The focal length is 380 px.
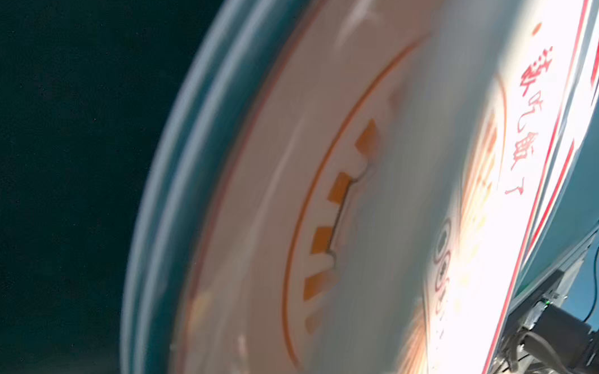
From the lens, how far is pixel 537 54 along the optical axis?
10.9 cm

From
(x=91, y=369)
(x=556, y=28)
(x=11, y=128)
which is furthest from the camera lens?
(x=556, y=28)

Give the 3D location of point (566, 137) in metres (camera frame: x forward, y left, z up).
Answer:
(0.152, -0.119, 0.021)

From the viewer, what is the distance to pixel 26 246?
6.9 cm

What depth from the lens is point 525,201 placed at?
0.511 feet

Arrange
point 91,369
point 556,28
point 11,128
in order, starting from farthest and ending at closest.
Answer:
point 556,28
point 91,369
point 11,128

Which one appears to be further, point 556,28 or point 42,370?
point 556,28

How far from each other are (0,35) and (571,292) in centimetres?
82.1

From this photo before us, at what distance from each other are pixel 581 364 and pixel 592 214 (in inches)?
9.98

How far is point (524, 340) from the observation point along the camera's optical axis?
0.361 metres

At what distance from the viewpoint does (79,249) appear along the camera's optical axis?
74 mm

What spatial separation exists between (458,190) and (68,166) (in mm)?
80

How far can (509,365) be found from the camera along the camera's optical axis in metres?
0.380

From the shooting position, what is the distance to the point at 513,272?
0.577 ft

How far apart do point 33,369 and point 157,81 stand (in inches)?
2.13

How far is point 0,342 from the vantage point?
7.2cm

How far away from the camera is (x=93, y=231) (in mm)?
74

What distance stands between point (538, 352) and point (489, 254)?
0.306 metres

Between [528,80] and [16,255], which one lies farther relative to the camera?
[528,80]

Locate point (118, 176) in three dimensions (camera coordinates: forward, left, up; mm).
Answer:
(73, 30, 1)

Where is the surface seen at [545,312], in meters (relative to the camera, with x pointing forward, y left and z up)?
(0.373, -0.279, -0.132)
